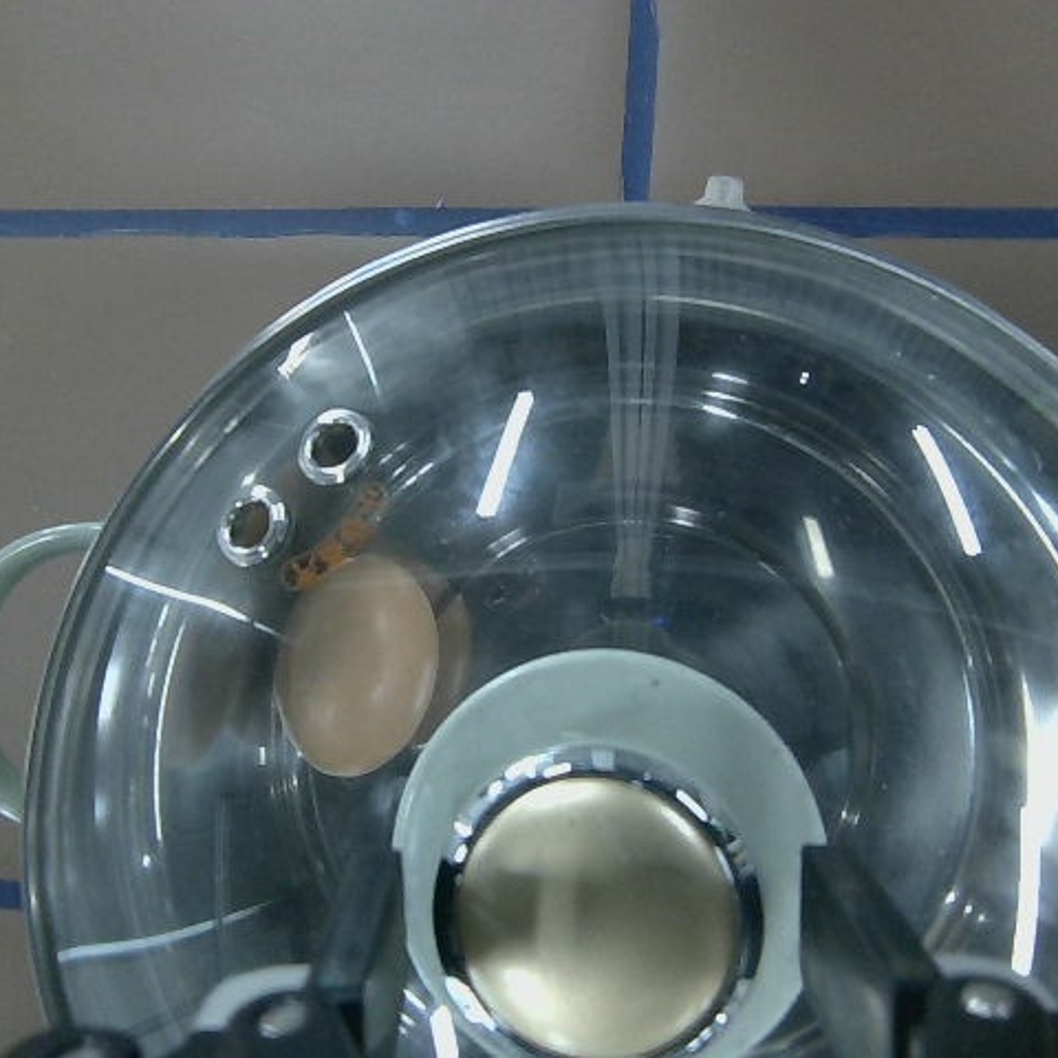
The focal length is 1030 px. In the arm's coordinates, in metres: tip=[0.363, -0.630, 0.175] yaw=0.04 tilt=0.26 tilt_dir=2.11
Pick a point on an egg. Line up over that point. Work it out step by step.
Egg: at (358, 662)
Going straight down, the gripper lands at: (597, 898)
Gap right in the picture: about -0.067 m
Gap up in the picture: about 0.037 m
Picture right, in the arm's axes = (cos(yaw), sin(yaw)) = (cos(0.04), sin(0.04)) = (0.999, 0.040)
Picture up, in the arm's axes = (-sin(yaw), cos(yaw)) = (-0.040, 0.999)
Move = gap right * picture right + gap up * picture up = -0.067 * (0.999, 0.040) + 0.037 * (-0.040, 0.999) = (-0.068, 0.034) m
Goal = tip + move = (0.363, -0.630) + (-0.068, 0.034) = (0.295, -0.596) m
Distance to move = sqrt((-0.068)^2 + 0.034^2) = 0.076 m
Lined up before the move (within 0.02 m)? 0.076 >= 0.02, so no
